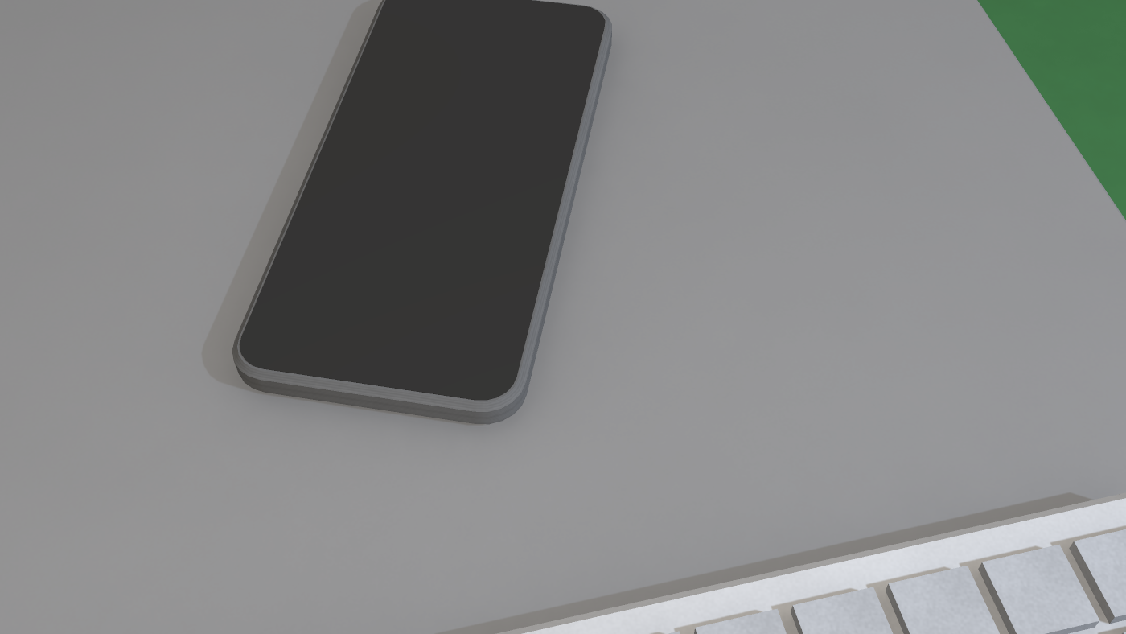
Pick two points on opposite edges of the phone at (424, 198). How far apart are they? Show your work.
Actual span ≈ 6.9 cm
Edge pixels: (308, 170), (565, 233)
Apparent span = √((565 − 308)² + (233 − 170)²) = 265 px
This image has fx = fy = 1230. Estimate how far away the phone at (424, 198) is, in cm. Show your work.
Distance from the camera = focal length × actual span ÷ apparent span = 1230 × 6.9 ÷ 265 = 32.0 cm
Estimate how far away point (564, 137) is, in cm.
31.8
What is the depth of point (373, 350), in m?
0.277
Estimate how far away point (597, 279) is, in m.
0.299
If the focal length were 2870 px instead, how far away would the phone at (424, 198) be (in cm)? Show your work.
Distance from the camera = focal length × actual span ÷ apparent span = 2870 × 6.9 ÷ 265 = 74.7 cm
